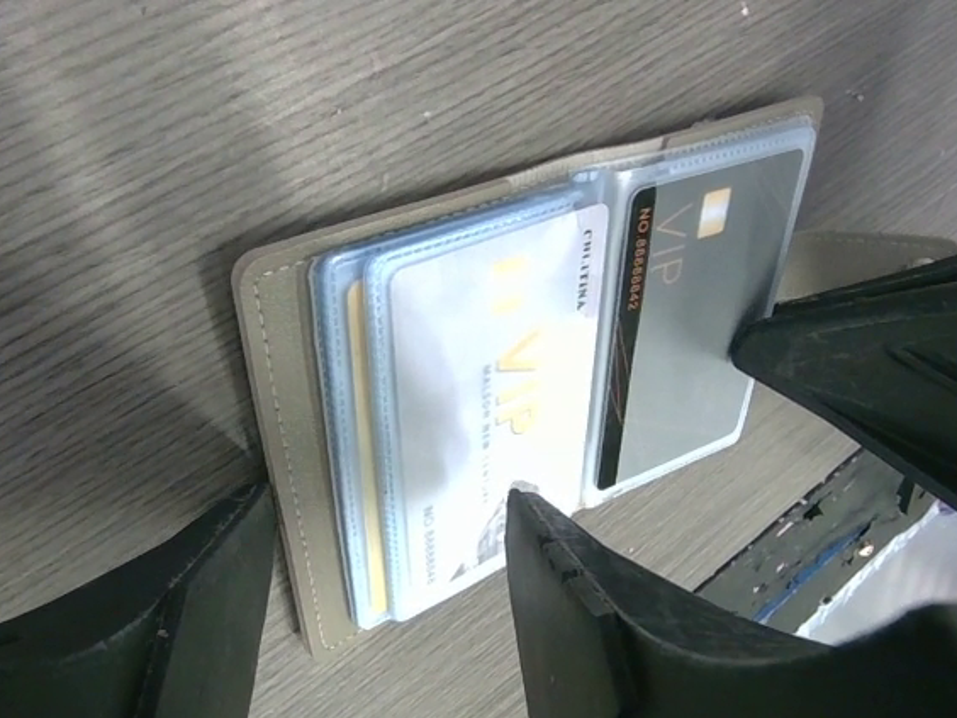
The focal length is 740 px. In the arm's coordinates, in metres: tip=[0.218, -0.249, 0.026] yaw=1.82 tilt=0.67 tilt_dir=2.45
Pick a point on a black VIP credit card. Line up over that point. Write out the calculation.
Black VIP credit card: pixel (706, 236)
Where the gripper would land: (372, 489)
Offset right in the image: about 0.091 m
Offset up in the image: about 0.041 m
Image right, in the arm's axes = (cos(yaw), sin(yaw)) = (cos(1.82), sin(1.82)) = (-0.247, 0.969)
Image up, in the arm's axes = (-sin(yaw), cos(yaw)) = (-0.969, -0.247)
Move = offset right * image right + offset up * image up = 0.091 * (-0.247, 0.969) + 0.041 * (-0.969, -0.247) = (-0.062, 0.078) m
Target = tip + move = (0.218, -0.249) + (-0.062, 0.078) = (0.156, -0.171) m
Length of the move = sqrt((-0.062)^2 + 0.078^2) = 0.100 m
Lined up already (within 0.02 m)? 0.100 >= 0.02, so no
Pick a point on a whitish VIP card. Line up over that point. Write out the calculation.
Whitish VIP card: pixel (491, 304)
Where the gripper would land: (372, 489)
Offset right in the image: about 0.026 m
Offset up in the image: about 0.036 m
Image right, in the arm's axes = (cos(yaw), sin(yaw)) = (cos(1.82), sin(1.82)) = (-0.247, 0.969)
Image up, in the arm's axes = (-sin(yaw), cos(yaw)) = (-0.969, -0.247)
Move = offset right * image right + offset up * image up = 0.026 * (-0.247, 0.969) + 0.036 * (-0.969, -0.247) = (-0.041, 0.016) m
Target = tip + move = (0.218, -0.249) + (-0.041, 0.016) = (0.177, -0.233) m
Length of the move = sqrt((-0.041)^2 + 0.016^2) = 0.044 m
Lined up already (within 0.02 m)? 0.044 >= 0.02, so no
